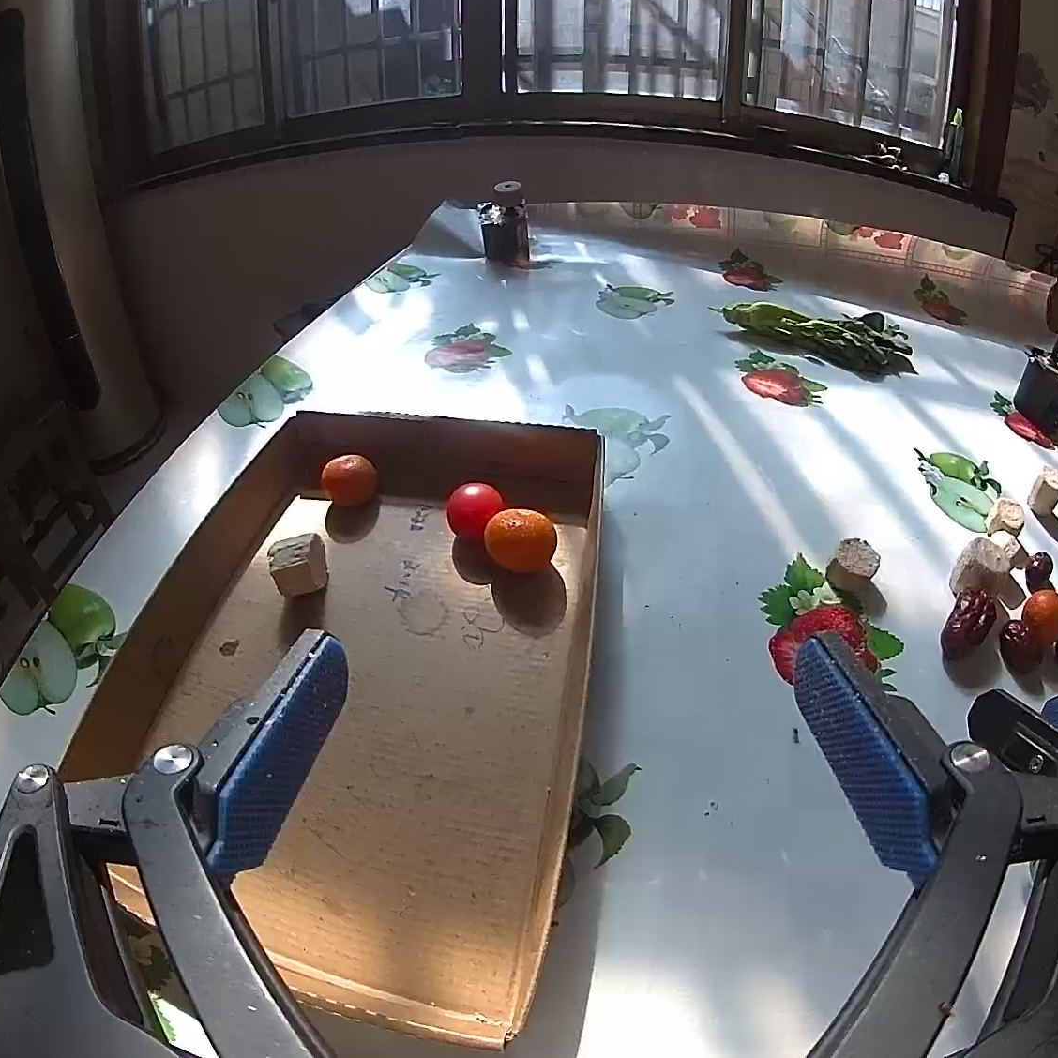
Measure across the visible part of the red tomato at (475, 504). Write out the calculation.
True span ≈ 3.1 cm
Edge pixels: (455, 535), (489, 484)
Apparent span = √((489 − 455)² + (535 − 484)²) = 61 px
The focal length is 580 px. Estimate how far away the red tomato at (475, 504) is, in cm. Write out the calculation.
Depth = focal length × true span / apparent span = 580 × 3.1 / 61 = 29.5 cm
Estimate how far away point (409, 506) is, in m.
0.32
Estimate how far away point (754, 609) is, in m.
0.27
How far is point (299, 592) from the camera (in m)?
0.26
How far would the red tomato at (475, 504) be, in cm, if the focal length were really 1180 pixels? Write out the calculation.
Depth = focal length × true span / apparent span = 1180 × 3.1 / 61 = 60.0 cm
